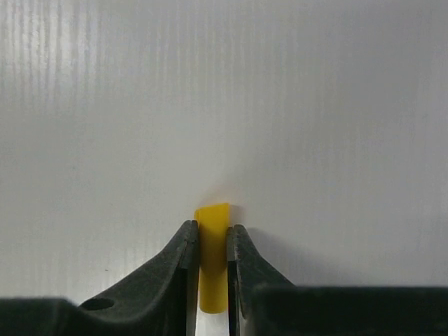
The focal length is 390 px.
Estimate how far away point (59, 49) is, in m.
0.150
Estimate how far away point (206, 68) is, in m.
0.147
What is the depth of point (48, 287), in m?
0.161
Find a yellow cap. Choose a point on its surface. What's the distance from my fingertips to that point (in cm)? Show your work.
Where the fingertips would meet: at (223, 228), depth ≈ 14.9 cm
Yellow cap: at (211, 217), depth ≈ 14.6 cm
Ahead = object depth − fingertip depth = 14.6 − 14.9 = -0.3 cm
Right of the fingertips ≈ -0.4 cm
Down from the fingertips ≈ -0.4 cm
Distance = √(ahead² + right² + down²) = √((-0.3)² + (-0.4)² + (-0.4)²) = 0.6 cm
